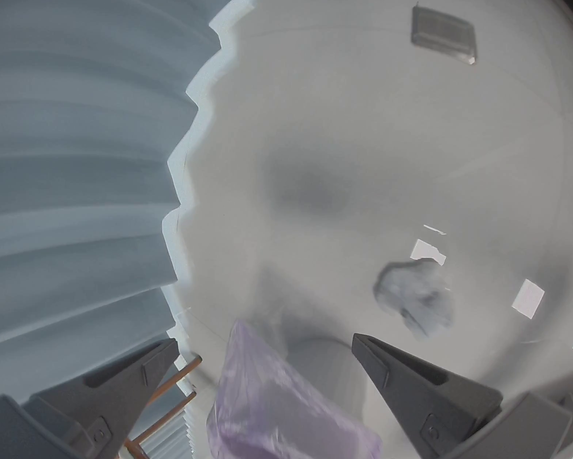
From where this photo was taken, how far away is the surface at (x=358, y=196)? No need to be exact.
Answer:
Approximately 29 centimeters
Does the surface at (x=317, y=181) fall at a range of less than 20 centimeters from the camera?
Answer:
No
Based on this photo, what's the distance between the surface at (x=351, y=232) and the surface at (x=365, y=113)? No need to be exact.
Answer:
Approximately 19 centimeters
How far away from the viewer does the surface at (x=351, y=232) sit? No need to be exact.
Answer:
Approximately 30 centimeters
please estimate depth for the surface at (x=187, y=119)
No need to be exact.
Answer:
Approximately 40 centimeters
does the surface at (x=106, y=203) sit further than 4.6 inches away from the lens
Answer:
Yes
